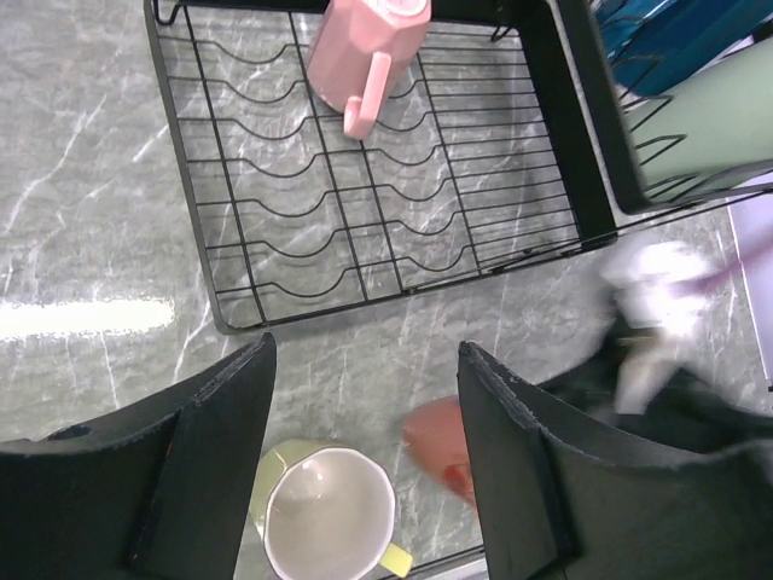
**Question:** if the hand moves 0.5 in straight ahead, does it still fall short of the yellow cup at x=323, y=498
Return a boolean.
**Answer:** true

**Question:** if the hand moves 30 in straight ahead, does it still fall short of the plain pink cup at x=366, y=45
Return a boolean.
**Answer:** false

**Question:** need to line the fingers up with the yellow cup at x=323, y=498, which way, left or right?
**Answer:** left

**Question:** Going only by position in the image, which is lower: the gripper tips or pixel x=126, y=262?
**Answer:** the gripper tips

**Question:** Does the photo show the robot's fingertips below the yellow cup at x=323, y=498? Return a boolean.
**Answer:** false

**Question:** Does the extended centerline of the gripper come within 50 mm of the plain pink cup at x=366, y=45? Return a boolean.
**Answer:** true

